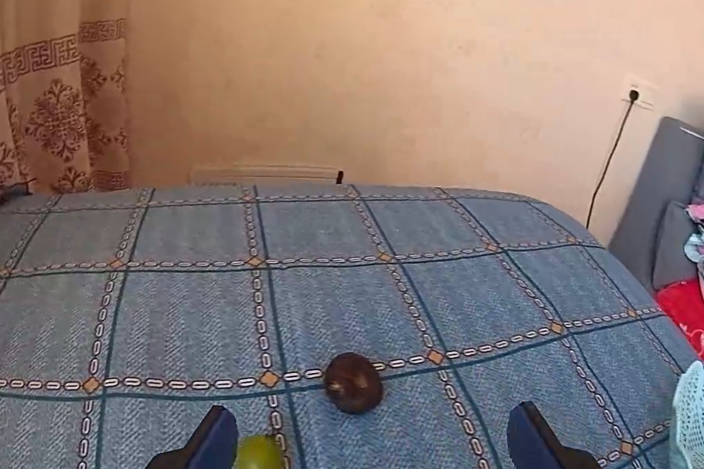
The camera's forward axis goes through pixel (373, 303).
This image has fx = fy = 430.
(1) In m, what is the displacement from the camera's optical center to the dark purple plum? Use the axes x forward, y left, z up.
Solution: [0.269, 0.012, -0.056]
